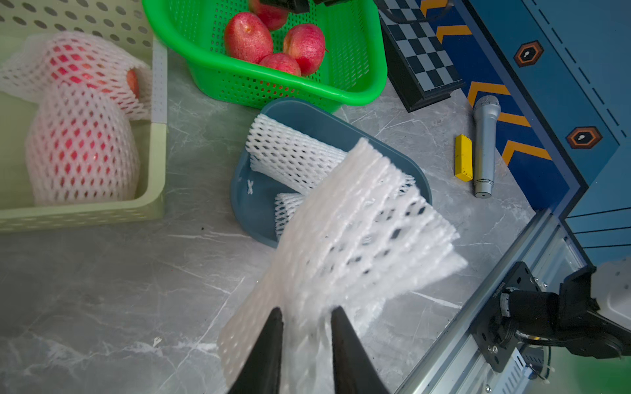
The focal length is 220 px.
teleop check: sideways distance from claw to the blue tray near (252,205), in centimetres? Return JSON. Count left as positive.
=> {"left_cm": 6.7}
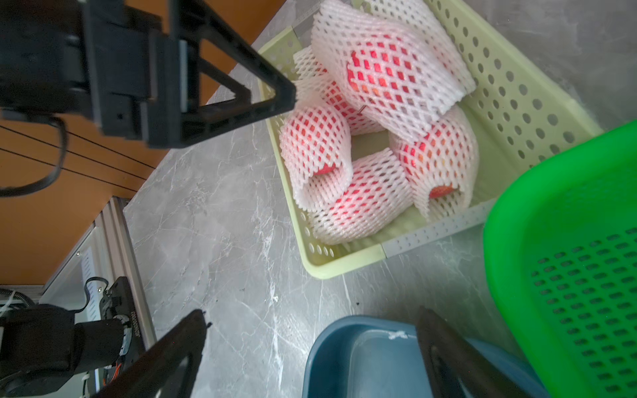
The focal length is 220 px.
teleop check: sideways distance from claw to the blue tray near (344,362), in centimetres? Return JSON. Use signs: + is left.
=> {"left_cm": -3.2}
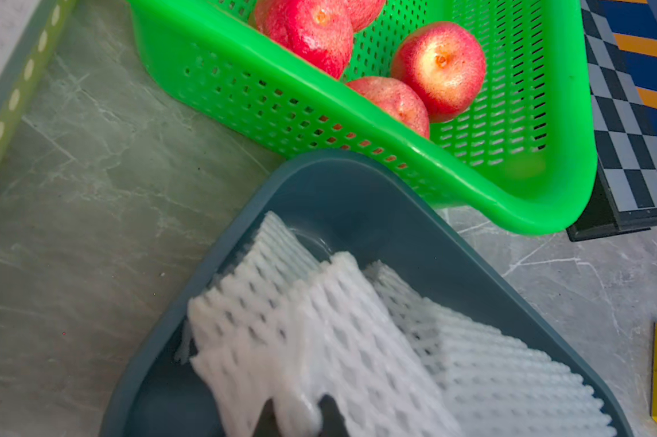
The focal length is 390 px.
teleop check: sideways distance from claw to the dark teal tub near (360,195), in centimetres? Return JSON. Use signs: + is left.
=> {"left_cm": -2.8}
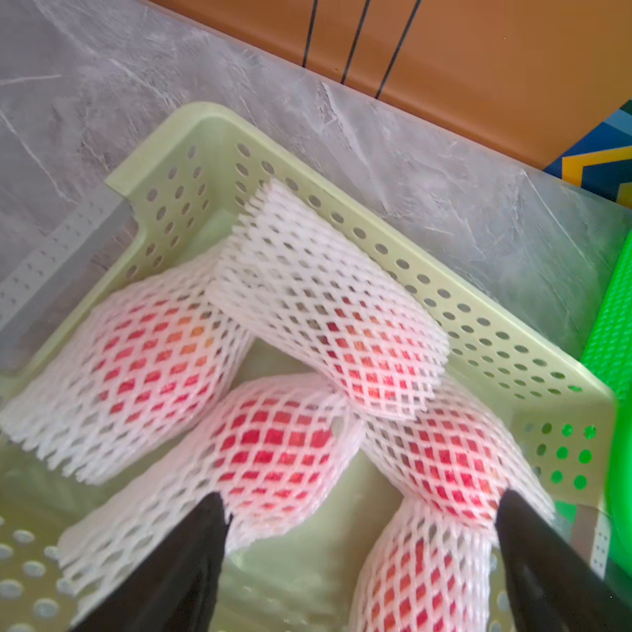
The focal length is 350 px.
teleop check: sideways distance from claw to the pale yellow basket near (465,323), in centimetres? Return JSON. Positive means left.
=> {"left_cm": -6.4}
